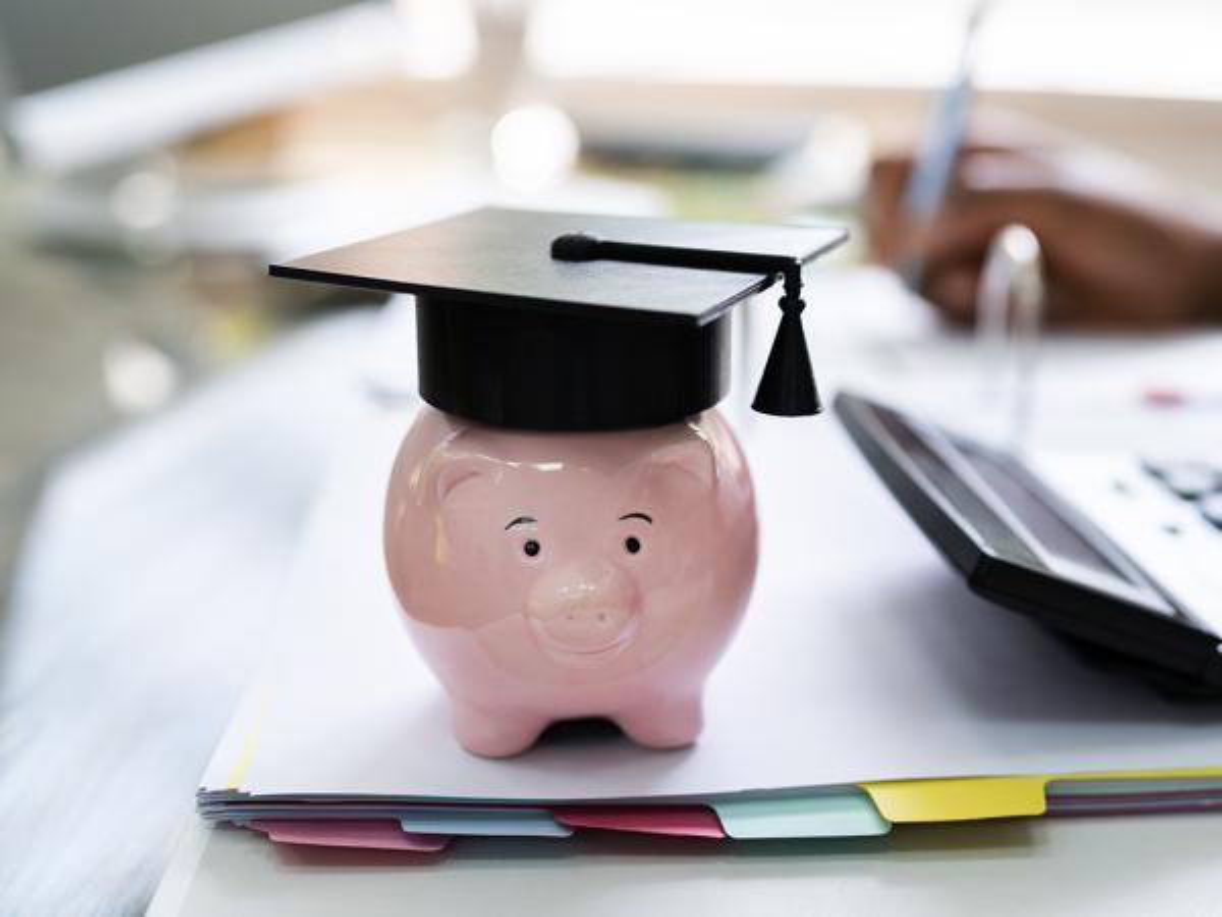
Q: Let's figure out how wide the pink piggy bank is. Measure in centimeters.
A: Approx. 8.0 centimeters.
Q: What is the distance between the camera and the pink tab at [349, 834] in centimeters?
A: Approx. 48.0 centimeters.
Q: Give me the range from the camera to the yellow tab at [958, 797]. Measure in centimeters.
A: Approx. 48.5 centimeters.
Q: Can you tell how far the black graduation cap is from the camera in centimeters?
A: Approx. 44.8 centimeters.
